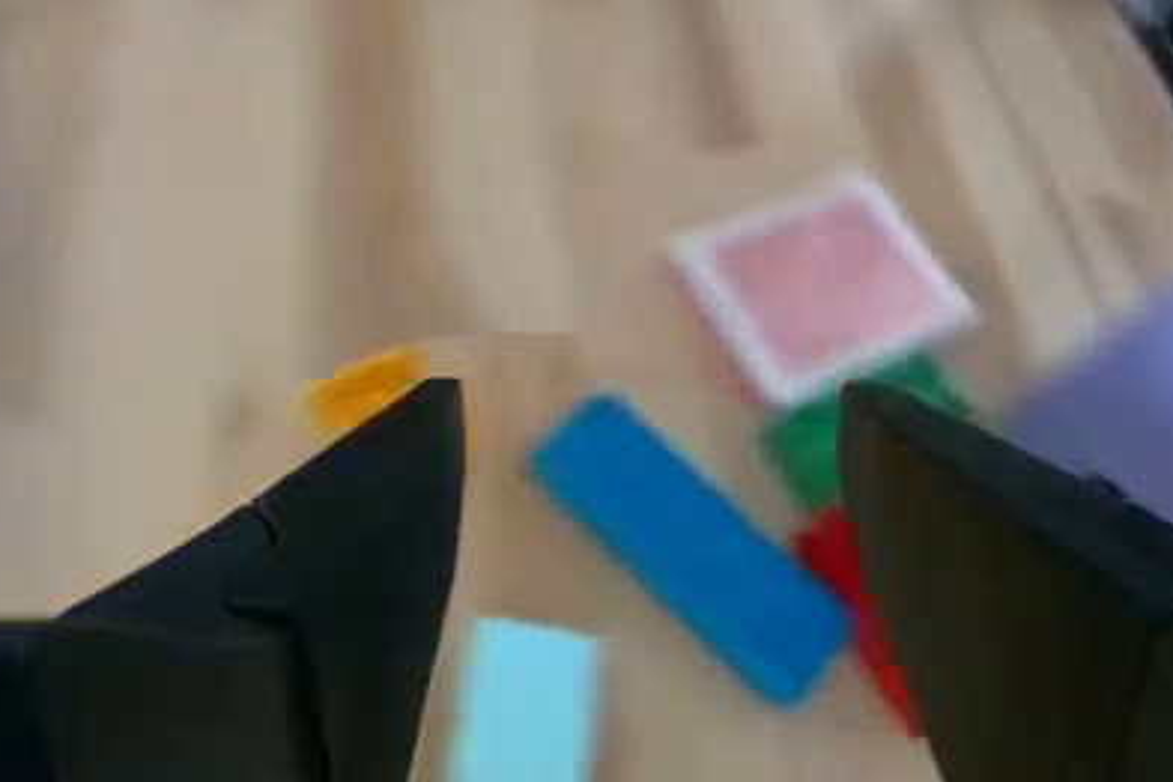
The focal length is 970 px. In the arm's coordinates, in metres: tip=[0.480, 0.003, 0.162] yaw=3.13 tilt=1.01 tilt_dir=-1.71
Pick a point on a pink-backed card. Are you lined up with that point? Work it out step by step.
Pink-backed card: at (819, 279)
Going straight down, the gripper lands at: (504, 721)
Error right in the picture ≈ 0.099 m
Error up in the picture ≈ 0.140 m
Picture right, in the arm's axes = (cos(yaw), sin(yaw)) = (cos(3.13), sin(3.13)) = (-1.000, 0.012)
Picture up, in the arm's axes = (-sin(yaw), cos(yaw)) = (-0.012, -1.000)
Move = error right · picture right + error up · picture up = 0.099 · (-1.000, 0.012) + 0.140 · (-0.012, -1.000) = (-0.101, -0.139) m
Target = tip + move = (0.480, 0.003) + (-0.101, -0.139) = (0.379, -0.136) m
Distance to move = √((-0.101)² + (-0.139)²) = 0.172 m
Lined up (within 0.02 m)? 0.172 ≥ 0.02, so no
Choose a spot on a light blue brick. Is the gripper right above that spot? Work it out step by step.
Light blue brick: at (520, 696)
Going straight down, the gripper lands at: (504, 721)
Error right in the picture ≈ 0.003 m
Error up in the picture ≈ 0.005 m
Picture right, in the arm's axes = (cos(yaw), sin(yaw)) = (cos(3.13), sin(3.13)) = (-1.000, 0.012)
Picture up, in the arm's axes = (-sin(yaw), cos(yaw)) = (-0.012, -1.000)
Move = error right · picture right + error up · picture up = 0.003 · (-1.000, 0.012) + 0.005 · (-0.012, -1.000) = (-0.003, -0.005) m
Target = tip + move = (0.480, 0.003) + (-0.003, -0.005) = (0.477, -0.002) m
Distance to move = √((-0.003)² + (-0.005)²) = 0.006 m
Lined up (within 0.02 m)? 0.006 < 0.02, so yes
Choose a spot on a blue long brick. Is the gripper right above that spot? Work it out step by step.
Blue long brick: at (690, 547)
Going straight down, the gripper lands at: (504, 721)
Error right in the picture ≈ 0.050 m
Error up in the picture ≈ 0.048 m
Picture right, in the arm's axes = (cos(yaw), sin(yaw)) = (cos(3.13), sin(3.13)) = (-1.000, 0.012)
Picture up, in the arm's axes = (-sin(yaw), cos(yaw)) = (-0.012, -1.000)
Move = error right · picture right + error up · picture up = 0.050 · (-1.000, 0.012) + 0.048 · (-0.012, -1.000) = (-0.051, -0.047) m
Target = tip + move = (0.480, 0.003) + (-0.051, -0.047) = (0.429, -0.044) m
Distance to move = √((-0.051)² + (-0.047)²) = 0.069 m
Lined up (within 0.02 m)? 0.069 ≥ 0.02, so no
